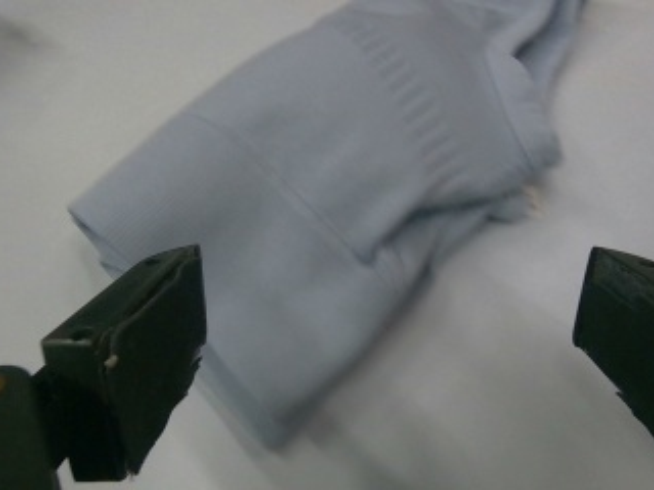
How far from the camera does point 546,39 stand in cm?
25.9

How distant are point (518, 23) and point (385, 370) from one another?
0.222m

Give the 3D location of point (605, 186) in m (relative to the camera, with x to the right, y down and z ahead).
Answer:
(0.123, -0.026, 0.190)

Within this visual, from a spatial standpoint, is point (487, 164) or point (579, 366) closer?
point (579, 366)

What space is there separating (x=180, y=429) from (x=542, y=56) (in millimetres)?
266

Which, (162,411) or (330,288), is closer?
(162,411)

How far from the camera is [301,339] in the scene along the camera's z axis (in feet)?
0.507

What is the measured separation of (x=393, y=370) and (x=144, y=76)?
0.269m

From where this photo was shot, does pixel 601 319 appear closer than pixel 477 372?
Yes

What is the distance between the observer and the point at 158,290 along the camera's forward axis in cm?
7.7

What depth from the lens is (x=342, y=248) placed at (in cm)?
17.4

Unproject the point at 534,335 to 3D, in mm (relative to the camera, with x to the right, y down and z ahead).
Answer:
(72, 32, 151)

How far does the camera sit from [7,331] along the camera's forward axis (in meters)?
0.185

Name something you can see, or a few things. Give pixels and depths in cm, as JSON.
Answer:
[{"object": "garment", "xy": [342, 192], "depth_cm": 18.5}]

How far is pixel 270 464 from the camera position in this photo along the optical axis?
5.39 inches

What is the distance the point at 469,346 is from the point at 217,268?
0.324ft

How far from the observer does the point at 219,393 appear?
5.98 inches

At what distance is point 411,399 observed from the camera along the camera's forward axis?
14.4 centimetres
